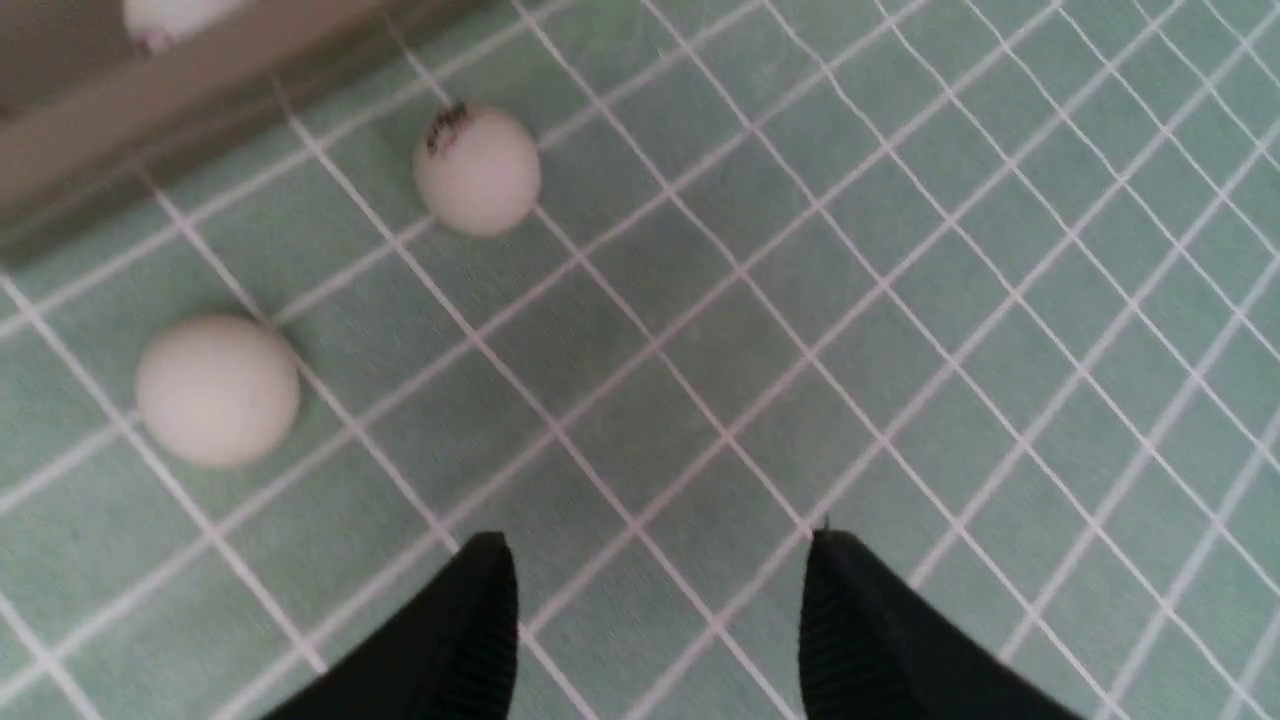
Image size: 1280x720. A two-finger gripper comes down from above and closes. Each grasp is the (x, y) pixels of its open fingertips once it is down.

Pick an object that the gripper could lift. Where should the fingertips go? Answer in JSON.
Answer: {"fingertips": [[104, 442], [334, 367]]}

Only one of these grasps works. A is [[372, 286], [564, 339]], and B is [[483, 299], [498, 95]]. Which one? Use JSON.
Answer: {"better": "B", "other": "misses"}

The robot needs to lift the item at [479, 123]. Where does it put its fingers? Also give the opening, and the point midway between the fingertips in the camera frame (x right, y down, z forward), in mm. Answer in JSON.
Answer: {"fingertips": [[377, 160], [560, 219]], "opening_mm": 62, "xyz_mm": [-57, -60, 300]}

